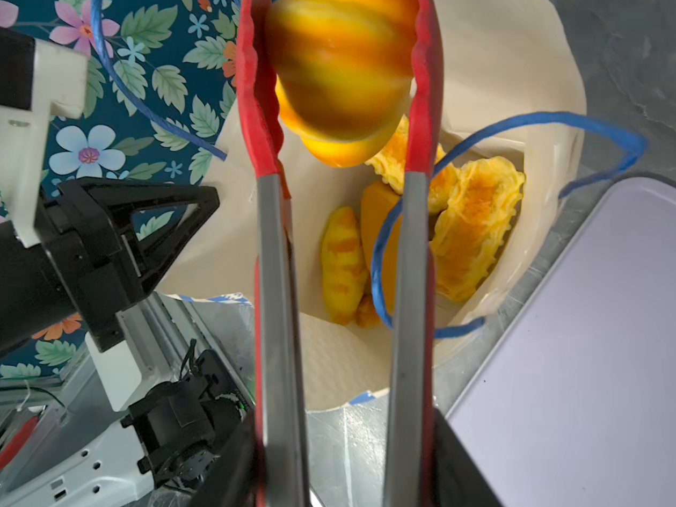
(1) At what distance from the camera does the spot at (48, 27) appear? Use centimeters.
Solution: about 38.4 centimeters
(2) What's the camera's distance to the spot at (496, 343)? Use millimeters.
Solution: about 397 millimeters
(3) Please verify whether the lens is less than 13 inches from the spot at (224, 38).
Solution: no
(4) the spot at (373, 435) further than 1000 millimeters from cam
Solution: no
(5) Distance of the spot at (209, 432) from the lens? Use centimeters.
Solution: about 41.7 centimeters
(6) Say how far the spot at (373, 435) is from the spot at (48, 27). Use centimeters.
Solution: about 56.9 centimeters
